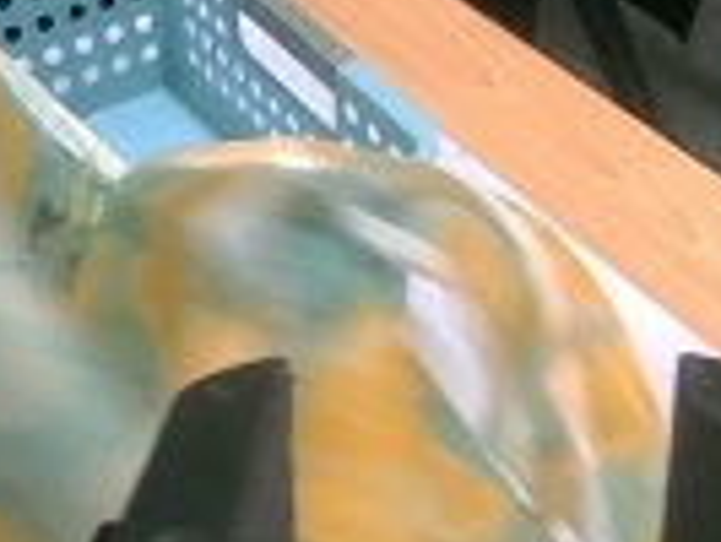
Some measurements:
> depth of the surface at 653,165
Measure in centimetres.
About 56.3 centimetres
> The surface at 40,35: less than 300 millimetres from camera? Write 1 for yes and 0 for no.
0
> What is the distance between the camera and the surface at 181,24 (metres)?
About 0.554 metres
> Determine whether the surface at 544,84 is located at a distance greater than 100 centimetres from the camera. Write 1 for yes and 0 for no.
0
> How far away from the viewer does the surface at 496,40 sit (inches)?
About 25.2 inches
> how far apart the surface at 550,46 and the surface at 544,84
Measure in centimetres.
About 121.6 centimetres
